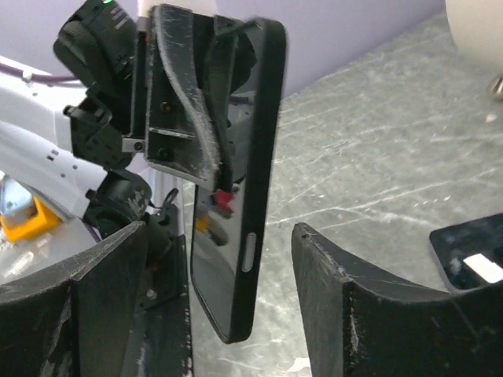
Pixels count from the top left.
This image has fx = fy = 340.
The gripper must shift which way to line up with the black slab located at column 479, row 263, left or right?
Right.
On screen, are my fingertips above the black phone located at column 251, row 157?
No.
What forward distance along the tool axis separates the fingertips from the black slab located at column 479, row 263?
Approx. 5.8 centimeters.
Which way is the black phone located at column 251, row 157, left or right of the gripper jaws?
Right.
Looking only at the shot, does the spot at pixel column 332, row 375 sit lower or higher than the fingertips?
Lower.
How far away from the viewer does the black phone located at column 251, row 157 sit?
Approx. 16.1 centimeters.
